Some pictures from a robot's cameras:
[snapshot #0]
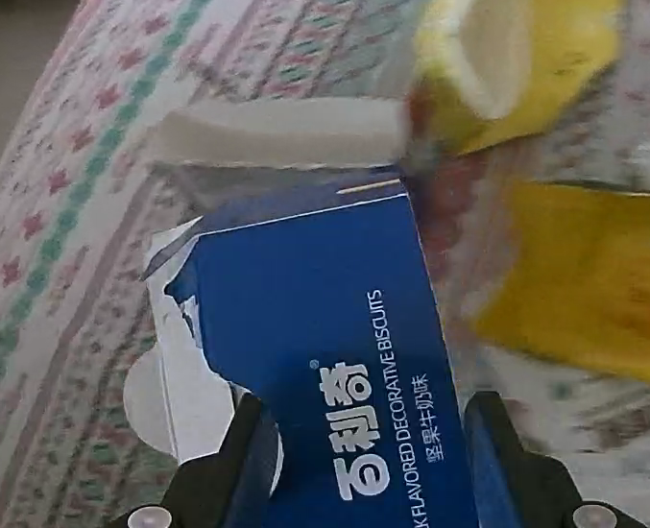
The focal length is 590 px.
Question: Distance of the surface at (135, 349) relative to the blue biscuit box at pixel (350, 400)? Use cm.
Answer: About 15.3 cm

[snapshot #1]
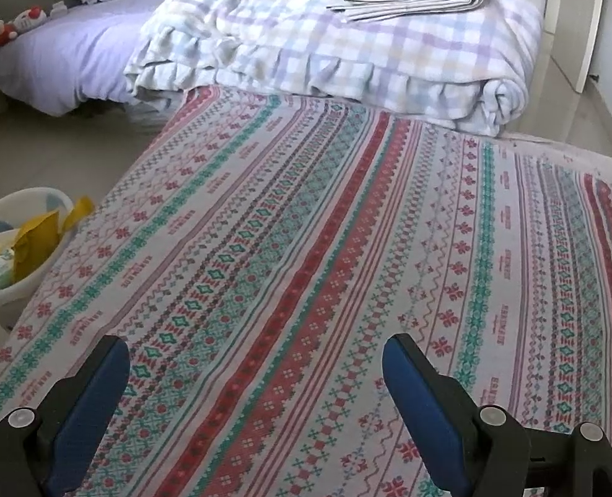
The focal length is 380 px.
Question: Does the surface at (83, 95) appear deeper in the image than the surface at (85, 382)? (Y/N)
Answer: Y

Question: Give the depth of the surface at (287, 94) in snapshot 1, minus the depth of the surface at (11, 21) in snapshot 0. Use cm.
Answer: -55.6 cm

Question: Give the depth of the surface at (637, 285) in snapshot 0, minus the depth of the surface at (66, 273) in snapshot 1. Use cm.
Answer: -14.9 cm

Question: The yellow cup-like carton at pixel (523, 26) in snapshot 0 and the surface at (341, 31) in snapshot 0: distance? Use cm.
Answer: About 10.8 cm

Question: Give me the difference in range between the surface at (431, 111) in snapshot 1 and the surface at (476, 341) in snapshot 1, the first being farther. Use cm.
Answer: About 18.4 cm

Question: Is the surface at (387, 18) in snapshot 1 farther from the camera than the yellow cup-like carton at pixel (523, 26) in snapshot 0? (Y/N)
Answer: Y

